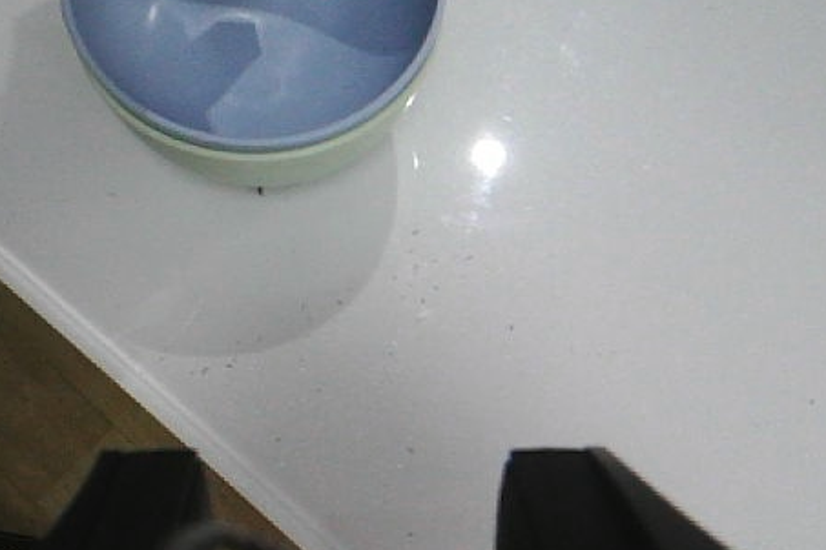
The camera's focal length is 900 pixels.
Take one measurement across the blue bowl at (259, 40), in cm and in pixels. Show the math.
True size ≈ 13.0 cm
Edge pixels: (62, 7), (438, 7)
Apparent size = 438 - 62 = 376 px
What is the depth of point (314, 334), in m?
0.34
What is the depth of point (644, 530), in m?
0.09
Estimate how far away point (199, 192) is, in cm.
36.1
